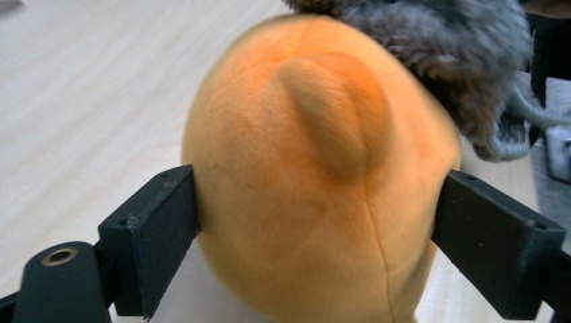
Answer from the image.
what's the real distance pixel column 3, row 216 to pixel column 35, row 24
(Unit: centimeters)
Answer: 22.4 centimeters or so.
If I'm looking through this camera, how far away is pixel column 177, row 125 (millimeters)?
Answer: Roughly 216 millimeters from the viewpoint.
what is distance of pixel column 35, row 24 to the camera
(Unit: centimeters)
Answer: Pixel column 35, row 24 sits about 28.8 centimeters away.
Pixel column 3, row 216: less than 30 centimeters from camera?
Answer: yes
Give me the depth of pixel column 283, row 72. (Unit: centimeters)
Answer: Its depth is about 7.3 centimeters.
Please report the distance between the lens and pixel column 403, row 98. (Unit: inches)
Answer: 3.1 inches or so.
